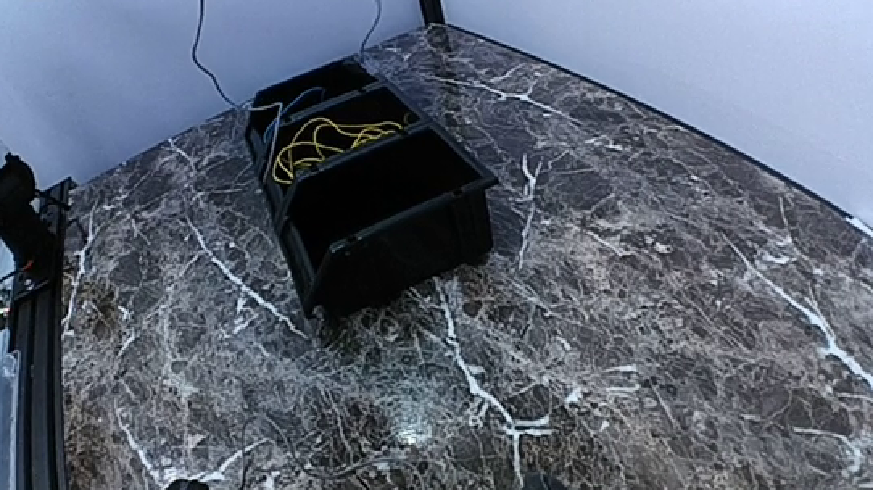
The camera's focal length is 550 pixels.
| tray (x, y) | [377, 187] |
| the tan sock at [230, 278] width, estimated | tan sock not found |
